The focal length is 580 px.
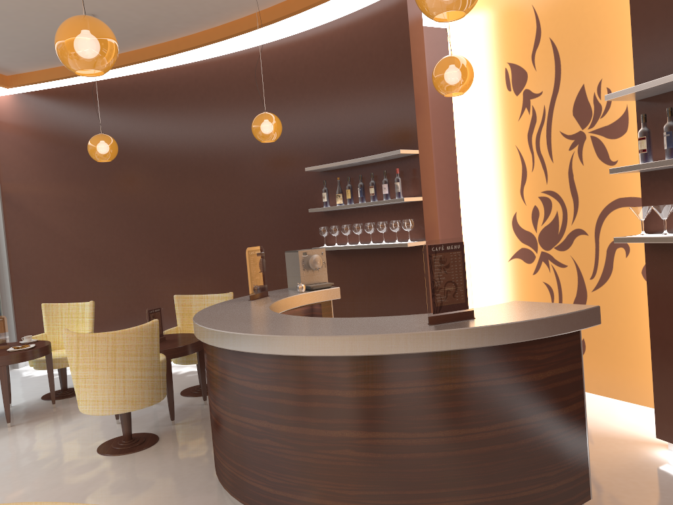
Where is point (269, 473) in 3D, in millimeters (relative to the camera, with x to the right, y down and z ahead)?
(-357, 1182, 3116)

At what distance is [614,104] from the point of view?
4.59 meters

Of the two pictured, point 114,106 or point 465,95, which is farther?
point 114,106

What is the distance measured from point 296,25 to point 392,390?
4912 millimetres

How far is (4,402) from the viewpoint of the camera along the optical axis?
5456 millimetres

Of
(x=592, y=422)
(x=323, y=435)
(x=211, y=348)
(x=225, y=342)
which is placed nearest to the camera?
(x=323, y=435)

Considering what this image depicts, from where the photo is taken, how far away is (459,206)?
685 centimetres

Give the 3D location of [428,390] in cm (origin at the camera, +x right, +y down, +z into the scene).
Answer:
(44, 65, 277)

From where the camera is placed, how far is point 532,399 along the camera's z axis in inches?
112

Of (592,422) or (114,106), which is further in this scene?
(114,106)

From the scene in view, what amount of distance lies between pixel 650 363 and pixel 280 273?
13.0 ft

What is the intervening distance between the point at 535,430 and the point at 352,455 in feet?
2.98

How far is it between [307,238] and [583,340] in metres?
3.09

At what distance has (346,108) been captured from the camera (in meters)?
6.18

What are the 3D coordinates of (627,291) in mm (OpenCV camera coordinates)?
(2320, 311, 4638)

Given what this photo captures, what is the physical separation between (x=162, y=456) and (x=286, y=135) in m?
3.77

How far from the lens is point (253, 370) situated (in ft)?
10.3

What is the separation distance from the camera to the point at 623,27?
4461 mm

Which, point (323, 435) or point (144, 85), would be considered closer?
point (323, 435)

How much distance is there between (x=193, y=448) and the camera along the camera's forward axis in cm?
453

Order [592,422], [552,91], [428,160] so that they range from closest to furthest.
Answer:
[592,422] < [552,91] < [428,160]

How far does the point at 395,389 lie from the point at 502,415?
532mm

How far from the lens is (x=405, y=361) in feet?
9.10
